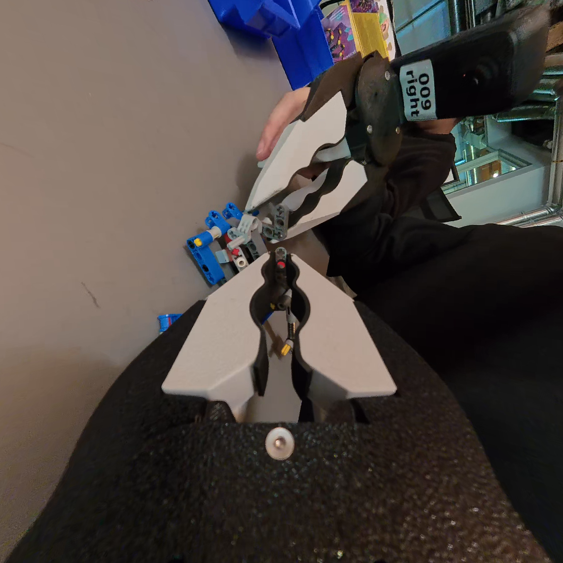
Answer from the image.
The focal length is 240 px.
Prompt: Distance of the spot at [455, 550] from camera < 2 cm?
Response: No

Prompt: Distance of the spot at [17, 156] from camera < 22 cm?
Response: Yes

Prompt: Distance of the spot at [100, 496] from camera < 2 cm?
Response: No

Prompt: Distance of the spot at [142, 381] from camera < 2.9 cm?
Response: No

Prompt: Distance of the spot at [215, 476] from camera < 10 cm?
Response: Yes

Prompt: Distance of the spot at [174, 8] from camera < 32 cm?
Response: Yes

